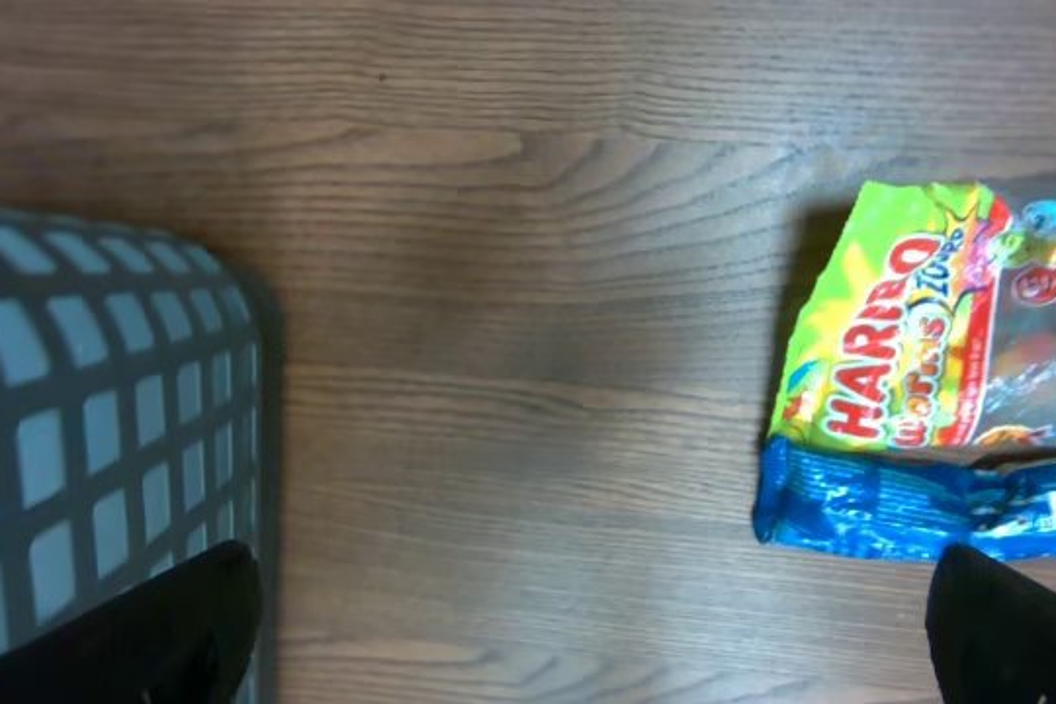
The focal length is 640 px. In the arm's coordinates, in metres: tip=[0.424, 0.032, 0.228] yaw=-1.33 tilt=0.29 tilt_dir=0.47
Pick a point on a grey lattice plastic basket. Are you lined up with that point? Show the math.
Grey lattice plastic basket: pixel (120, 472)
Going straight down, the gripper lands at: (614, 341)
Gap right in the picture ≈ -0.156 m
Gap up in the picture ≈ -0.024 m
Picture right, in the arm's axes = (cos(yaw), sin(yaw)) = (cos(-1.33), sin(-1.33)) = (0.238, -0.971)
Picture up, in the arm's axes = (-sin(yaw), cos(yaw)) = (0.971, 0.238)
Move = gap right × picture right + gap up × picture up = -0.156 × (0.238, -0.971) + (-0.024) × (0.971, 0.238) = (-0.060, 0.146) m
Goal = tip + move = (0.424, 0.032) + (-0.060, 0.146) = (0.364, 0.178) m
Distance to move = √((-0.060)² + 0.146²) = 0.158 m
Lined up (within 0.02 m)? 0.158 ≥ 0.02, so no
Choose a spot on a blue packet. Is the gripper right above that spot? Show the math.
Blue packet: pixel (845, 505)
Going straight down, the gripper lands at: (614, 341)
Gap right in the picture ≈ 0.110 m
Gap up in the picture ≈ -0.071 m
Picture right, in the arm's axes = (cos(yaw), sin(yaw)) = (cos(-1.33), sin(-1.33)) = (0.238, -0.971)
Picture up, in the arm's axes = (-sin(yaw), cos(yaw)) = (0.971, 0.238)
Move = gap right × picture right + gap up × picture up = 0.110 × (0.238, -0.971) + (-0.071) × (0.971, 0.238) = (-0.043, -0.124) m
Goal = tip + move = (0.424, 0.032) + (-0.043, -0.124) = (0.381, -0.092) m
Distance to move = √((-0.043)² + (-0.124)²) = 0.131 m
Lined up (within 0.02 m)? 0.131 ≥ 0.02, so no
